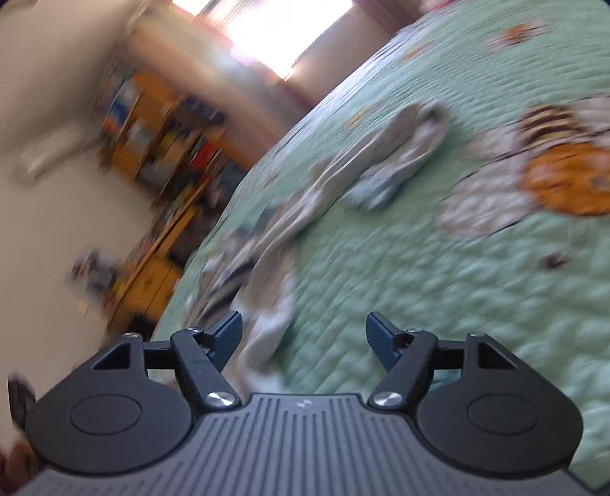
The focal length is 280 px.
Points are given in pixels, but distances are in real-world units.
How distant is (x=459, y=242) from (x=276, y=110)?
246.9 cm

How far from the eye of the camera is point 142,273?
1.56 meters

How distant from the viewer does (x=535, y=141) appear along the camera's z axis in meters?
0.14

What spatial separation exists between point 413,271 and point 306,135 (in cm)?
92.8

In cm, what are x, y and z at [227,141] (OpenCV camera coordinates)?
(-69.1, -93.6, 231.9)

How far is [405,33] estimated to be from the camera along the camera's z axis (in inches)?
43.20

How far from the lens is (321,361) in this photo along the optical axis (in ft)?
0.60

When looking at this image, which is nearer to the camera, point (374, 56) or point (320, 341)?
point (320, 341)

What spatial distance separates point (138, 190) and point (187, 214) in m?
0.92

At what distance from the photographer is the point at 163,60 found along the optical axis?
6.512 ft

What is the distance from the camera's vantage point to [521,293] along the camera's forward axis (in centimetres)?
10.2

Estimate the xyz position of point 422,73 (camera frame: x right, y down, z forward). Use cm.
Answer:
(21.4, -31.9, 42.0)

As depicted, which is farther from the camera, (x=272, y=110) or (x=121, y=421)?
(x=272, y=110)

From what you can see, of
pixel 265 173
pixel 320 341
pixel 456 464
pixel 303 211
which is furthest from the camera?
pixel 265 173

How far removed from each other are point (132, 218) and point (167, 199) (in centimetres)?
41.3

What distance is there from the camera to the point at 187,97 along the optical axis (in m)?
2.16

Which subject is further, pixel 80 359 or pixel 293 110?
pixel 293 110

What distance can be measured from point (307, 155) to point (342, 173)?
414 millimetres

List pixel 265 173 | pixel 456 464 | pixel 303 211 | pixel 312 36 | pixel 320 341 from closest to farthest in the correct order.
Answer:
pixel 456 464, pixel 320 341, pixel 303 211, pixel 265 173, pixel 312 36

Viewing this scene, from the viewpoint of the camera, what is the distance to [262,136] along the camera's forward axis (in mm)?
2365

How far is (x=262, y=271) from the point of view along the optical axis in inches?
13.50

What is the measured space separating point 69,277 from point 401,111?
227.2 centimetres

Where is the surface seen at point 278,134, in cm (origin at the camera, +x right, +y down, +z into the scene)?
(-23.0, -97.5, 231.2)
